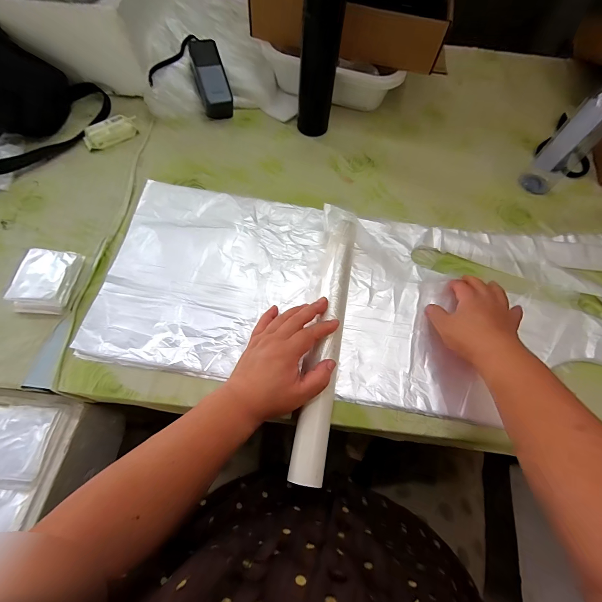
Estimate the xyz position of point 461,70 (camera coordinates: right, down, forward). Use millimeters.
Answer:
(385, -554, 731)

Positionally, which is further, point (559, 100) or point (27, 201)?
point (559, 100)

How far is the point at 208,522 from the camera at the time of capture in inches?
14.03

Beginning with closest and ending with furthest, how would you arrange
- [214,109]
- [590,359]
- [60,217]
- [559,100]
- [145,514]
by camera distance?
1. [145,514]
2. [590,359]
3. [60,217]
4. [214,109]
5. [559,100]

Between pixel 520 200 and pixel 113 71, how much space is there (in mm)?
805

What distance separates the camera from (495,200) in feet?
1.818

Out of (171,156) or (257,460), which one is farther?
(171,156)

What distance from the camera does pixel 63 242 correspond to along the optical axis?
512mm

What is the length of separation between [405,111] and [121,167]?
589 millimetres

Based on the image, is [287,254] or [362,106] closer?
[287,254]

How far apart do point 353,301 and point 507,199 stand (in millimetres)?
364

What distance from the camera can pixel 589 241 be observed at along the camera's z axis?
1.704 ft

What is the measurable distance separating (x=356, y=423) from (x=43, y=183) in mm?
653

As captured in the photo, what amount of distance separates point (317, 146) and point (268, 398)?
495 mm

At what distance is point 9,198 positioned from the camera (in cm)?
51.7

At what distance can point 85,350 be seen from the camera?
16.30 inches

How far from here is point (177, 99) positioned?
23.35 inches

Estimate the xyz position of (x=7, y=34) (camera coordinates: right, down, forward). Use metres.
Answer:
(-0.517, -0.469, 0.537)

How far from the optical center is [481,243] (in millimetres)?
508

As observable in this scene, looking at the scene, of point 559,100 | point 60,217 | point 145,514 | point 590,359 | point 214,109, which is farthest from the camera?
point 559,100

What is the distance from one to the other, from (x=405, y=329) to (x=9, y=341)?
56.3 cm

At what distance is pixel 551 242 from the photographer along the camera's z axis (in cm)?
51.5

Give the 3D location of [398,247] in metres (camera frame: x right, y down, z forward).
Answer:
(0.159, -0.087, 0.499)
